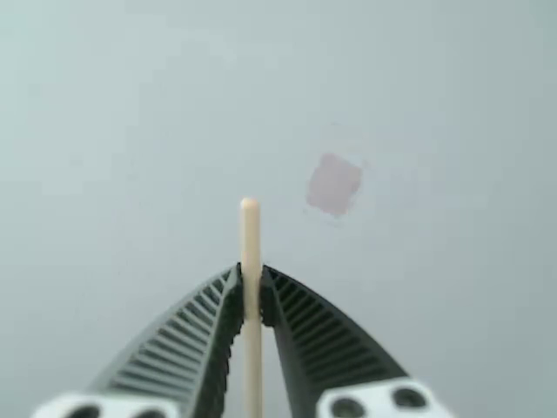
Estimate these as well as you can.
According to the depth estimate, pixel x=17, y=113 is 32.3 cm from the camera.
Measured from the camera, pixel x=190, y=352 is 9.0 cm away.
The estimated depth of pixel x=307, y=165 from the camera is 40.2 cm.
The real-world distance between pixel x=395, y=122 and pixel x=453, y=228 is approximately 13.8 cm.
